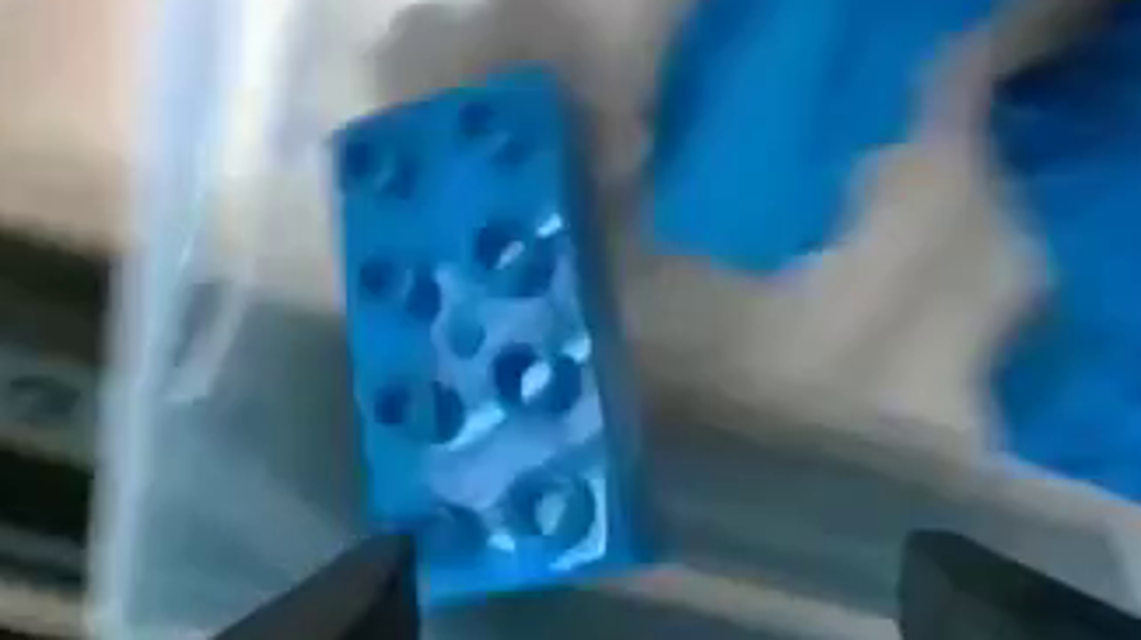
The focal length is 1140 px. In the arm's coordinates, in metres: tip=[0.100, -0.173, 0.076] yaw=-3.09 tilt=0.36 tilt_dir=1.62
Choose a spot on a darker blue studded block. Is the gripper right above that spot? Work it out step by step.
Darker blue studded block: pixel (481, 330)
Spot straight below the gripper: (620, 158)
Error right in the picture ≈ -0.019 m
Error up in the picture ≈ -0.002 m
Picture right, in the arm's axes = (cos(yaw), sin(yaw)) = (cos(-3.09), sin(-3.09)) = (-0.999, -0.052)
Picture up, in the arm's axes = (-sin(yaw), cos(yaw)) = (0.052, -0.999)
Move = error right × picture right + error up × picture up = -0.019 × (-0.999, -0.052) + (-0.002) × (0.052, -0.999) = (0.019, 0.003) m
New position = tip + move = (0.100, -0.173) + (0.019, 0.003) = (0.119, -0.170) m
Length of the move = √(0.019² + 0.003²) = 0.019 m
Lined up (within 0.02 m)? 0.019 < 0.02, so yes
